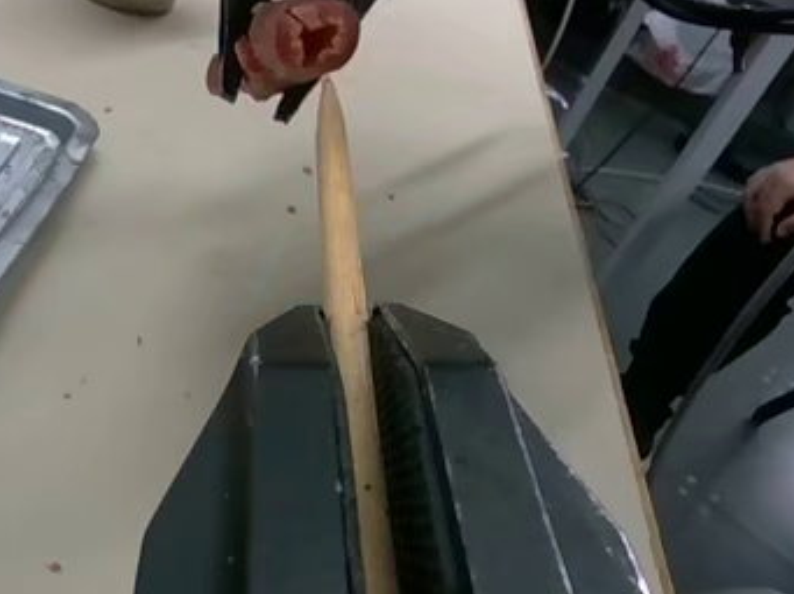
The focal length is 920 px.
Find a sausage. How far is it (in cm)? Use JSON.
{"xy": [301, 38], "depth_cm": 17.5}
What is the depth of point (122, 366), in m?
0.239
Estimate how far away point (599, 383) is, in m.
0.295
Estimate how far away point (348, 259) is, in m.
0.114
